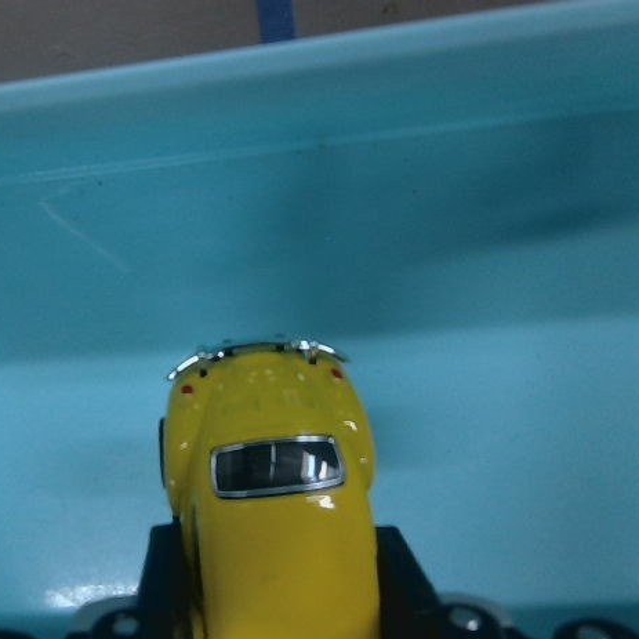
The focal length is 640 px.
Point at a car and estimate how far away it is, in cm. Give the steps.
Position in the image: (269, 456)
Edge pixels: (171, 505), (368, 499)
Size in pixels = √((368 - 171)² + (505 - 499)²) = 197 px
True size ≈ 4.2 cm
Distance from the camera = focal length · true size / size in pixels = 640 · 4.2 / 197 = 13.6 cm
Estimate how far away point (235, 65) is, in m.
0.091
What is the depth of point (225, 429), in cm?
12.9
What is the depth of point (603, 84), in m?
0.144
